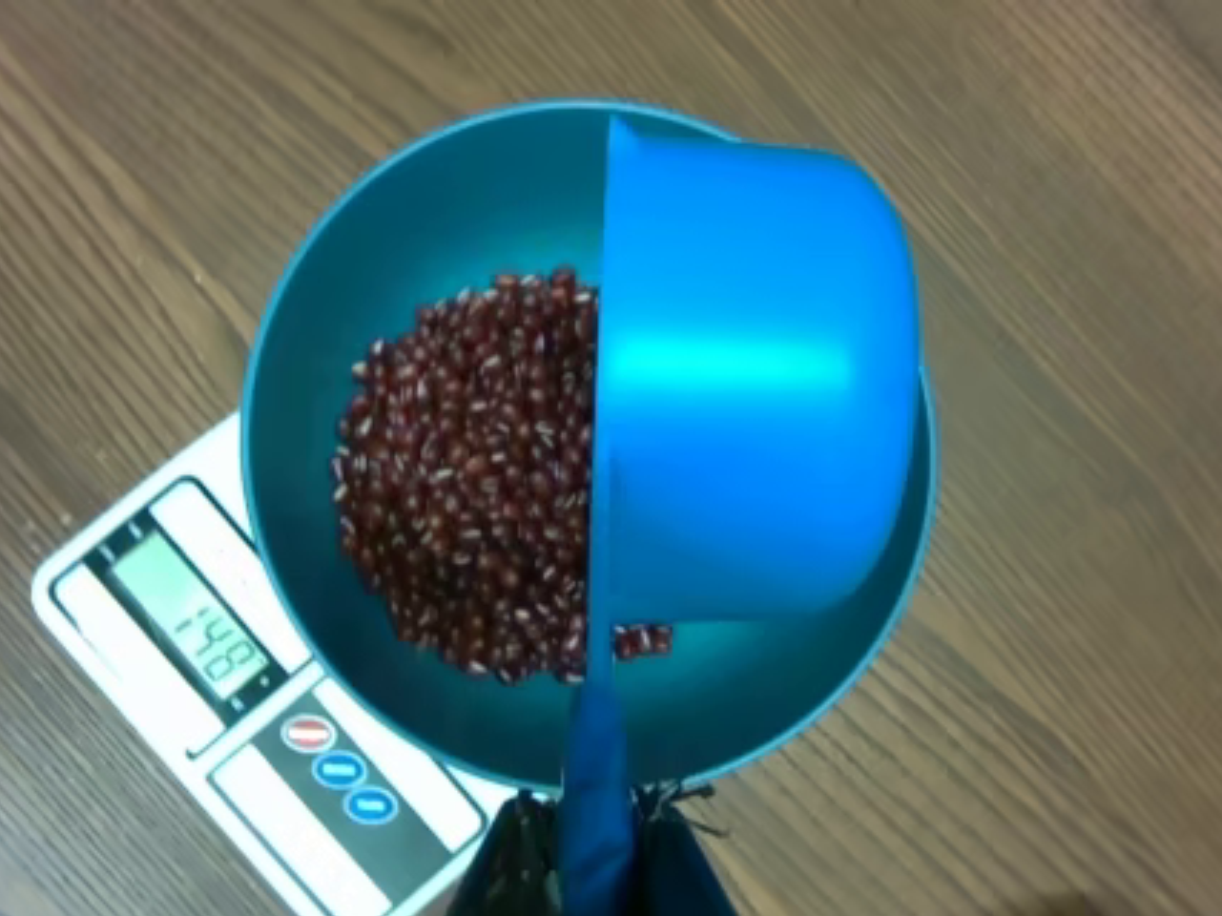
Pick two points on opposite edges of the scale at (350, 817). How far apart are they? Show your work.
Actual span ≈ 15.1 cm
Edge pixels: (125, 499), (438, 890)
Span in pixels = √((438 - 125)² + (890 - 499)²) = 501 px
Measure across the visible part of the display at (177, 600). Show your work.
Actual span ≈ 5.3 cm
Edge pixels: (132, 547), (246, 683)
Span in pixels = √((246 - 132)² + (683 - 547)²) = 177 px
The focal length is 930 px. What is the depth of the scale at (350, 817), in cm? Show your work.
Distance from the camera = focal length · actual span / span in pixels = 930 · 15.1 / 501 = 28.0 cm
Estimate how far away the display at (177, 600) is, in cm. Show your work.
Distance from the camera = focal length · actual span / span in pixels = 930 · 5.3 / 177 = 27.8 cm
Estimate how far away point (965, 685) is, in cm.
34.0
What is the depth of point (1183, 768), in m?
0.353
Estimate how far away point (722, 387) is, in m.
0.126
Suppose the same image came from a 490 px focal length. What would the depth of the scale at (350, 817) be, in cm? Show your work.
Distance from the camera = focal length · actual span / span in pixels = 490 · 15.1 / 501 = 14.8 cm
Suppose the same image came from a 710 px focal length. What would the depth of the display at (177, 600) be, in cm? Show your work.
Distance from the camera = focal length · actual span / span in pixels = 710 · 5.3 / 177 = 21.3 cm
